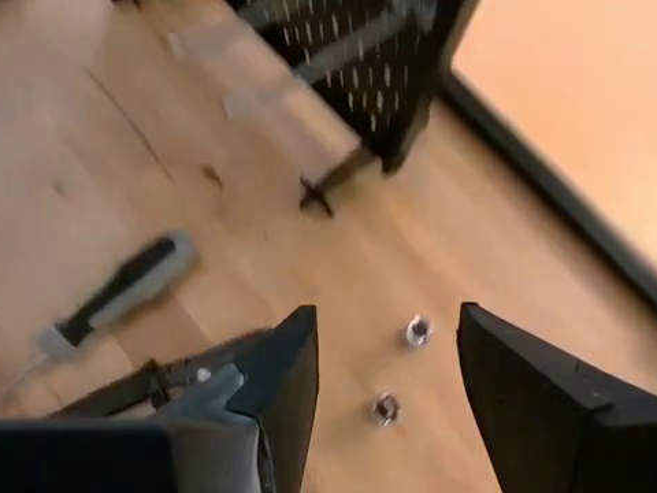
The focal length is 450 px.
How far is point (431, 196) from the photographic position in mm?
348

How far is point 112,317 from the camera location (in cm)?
27.0

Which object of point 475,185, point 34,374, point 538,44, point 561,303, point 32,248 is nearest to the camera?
point 34,374

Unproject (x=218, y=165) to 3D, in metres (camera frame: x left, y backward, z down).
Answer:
(0.082, -0.337, -0.061)

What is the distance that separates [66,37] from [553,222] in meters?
0.423

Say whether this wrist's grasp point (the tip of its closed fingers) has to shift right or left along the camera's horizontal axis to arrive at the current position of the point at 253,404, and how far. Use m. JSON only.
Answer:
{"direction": "left", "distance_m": 0.026}

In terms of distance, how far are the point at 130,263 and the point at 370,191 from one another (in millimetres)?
176

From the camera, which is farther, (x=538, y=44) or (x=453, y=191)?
(x=538, y=44)

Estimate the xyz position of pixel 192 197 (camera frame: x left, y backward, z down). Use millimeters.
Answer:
(98, -324, -35)

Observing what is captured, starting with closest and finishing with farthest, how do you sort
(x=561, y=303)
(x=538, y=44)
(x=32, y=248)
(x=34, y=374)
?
(x=34, y=374) < (x=32, y=248) < (x=561, y=303) < (x=538, y=44)

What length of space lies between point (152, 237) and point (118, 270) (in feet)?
0.138

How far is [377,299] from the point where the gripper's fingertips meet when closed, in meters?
0.203

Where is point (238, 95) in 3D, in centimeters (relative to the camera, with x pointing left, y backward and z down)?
(7.2, -36.4, -12.3)

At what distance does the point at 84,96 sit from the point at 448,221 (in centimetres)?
29.6

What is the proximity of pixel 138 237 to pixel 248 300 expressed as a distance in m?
0.087

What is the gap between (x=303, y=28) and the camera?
0.320 meters

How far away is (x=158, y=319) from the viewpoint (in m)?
0.288

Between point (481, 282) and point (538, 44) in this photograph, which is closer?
point (481, 282)

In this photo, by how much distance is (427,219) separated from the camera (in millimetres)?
340

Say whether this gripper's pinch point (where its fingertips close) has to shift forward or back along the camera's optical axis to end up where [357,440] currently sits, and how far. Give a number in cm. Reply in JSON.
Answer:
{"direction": "forward", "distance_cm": 16.5}

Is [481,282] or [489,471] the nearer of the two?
[489,471]

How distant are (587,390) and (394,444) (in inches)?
9.30

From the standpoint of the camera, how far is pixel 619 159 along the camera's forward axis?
39.2cm

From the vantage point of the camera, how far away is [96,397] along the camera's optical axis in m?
0.263

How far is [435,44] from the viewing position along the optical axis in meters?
0.208

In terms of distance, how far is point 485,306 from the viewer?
0.317 meters

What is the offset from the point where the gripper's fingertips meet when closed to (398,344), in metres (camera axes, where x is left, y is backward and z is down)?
(-0.032, -0.191, 0.048)
